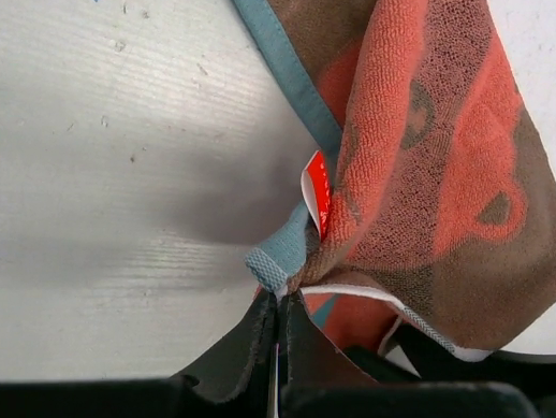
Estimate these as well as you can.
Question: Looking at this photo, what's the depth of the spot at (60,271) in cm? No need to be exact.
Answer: 18 cm

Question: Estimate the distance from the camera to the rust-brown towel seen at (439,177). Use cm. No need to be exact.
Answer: 23 cm

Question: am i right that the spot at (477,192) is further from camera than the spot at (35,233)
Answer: Yes

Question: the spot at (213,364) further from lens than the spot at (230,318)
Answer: No

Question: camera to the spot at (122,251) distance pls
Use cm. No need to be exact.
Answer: 19 cm

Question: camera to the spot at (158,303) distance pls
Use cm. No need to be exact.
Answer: 20 cm

